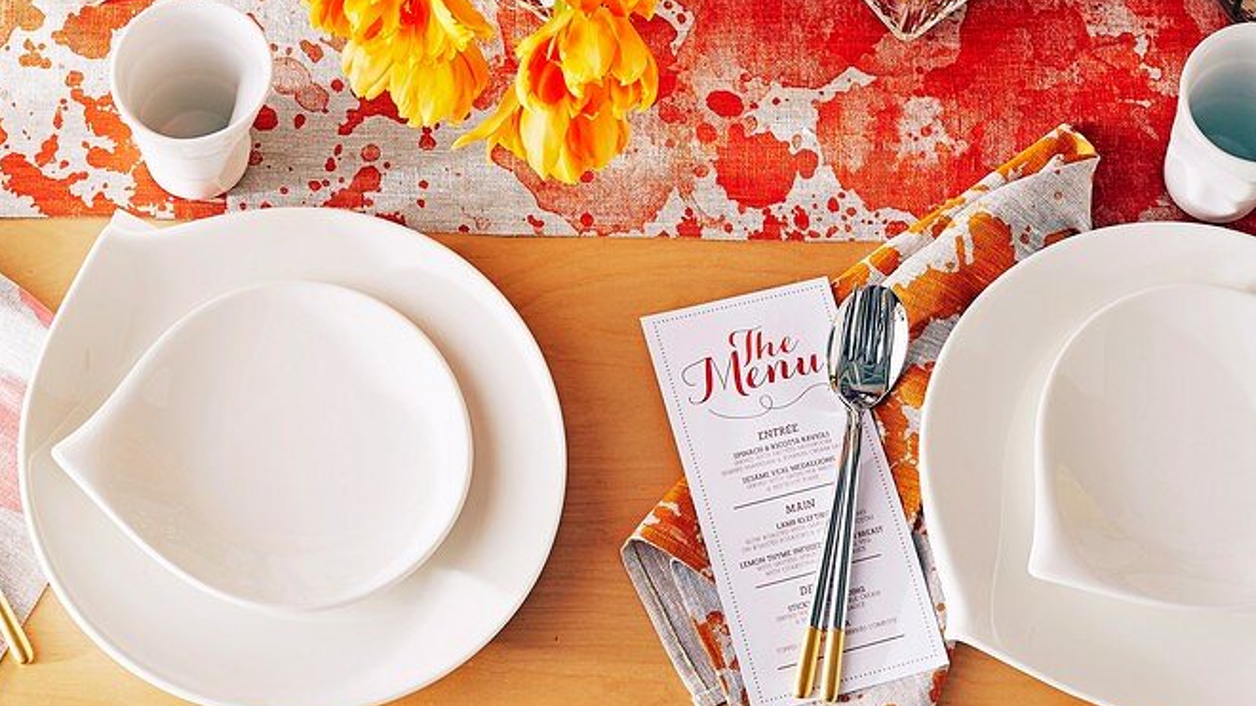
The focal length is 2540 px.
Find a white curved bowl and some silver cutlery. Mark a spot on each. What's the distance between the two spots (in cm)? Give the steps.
White curved bowl: at (284, 446), depth ~ 122.9 cm
Silver cutlery: at (857, 392), depth ~ 127.4 cm
Difference in the image plane ~ 28.5 cm
Depth difference = 127.4 - 122.9 = 4.5 cm
Straight-line distance = sqrt(difference in the image plane**2 + depth difference**2) = sqrt(28.5**2 + 4.5**2) = 28.9 cm
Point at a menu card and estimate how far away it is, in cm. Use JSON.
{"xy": [788, 490], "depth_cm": 126.5}
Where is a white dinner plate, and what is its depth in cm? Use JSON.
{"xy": [330, 636], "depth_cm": 120.5}
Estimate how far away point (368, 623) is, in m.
1.209
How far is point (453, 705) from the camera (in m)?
1.220
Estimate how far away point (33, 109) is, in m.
1.339
